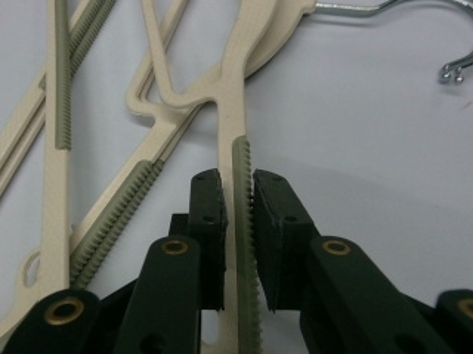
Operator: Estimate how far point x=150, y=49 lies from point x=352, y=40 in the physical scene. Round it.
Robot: ~10 centimetres
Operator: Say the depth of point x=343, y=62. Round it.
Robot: ~15 centimetres
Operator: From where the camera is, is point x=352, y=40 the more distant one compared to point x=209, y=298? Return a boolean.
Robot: true
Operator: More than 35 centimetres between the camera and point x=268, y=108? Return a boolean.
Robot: false
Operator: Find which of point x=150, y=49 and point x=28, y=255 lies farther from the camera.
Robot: point x=150, y=49
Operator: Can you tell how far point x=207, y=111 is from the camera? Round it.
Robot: ~15 centimetres
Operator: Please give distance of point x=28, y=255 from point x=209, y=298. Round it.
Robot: ~10 centimetres
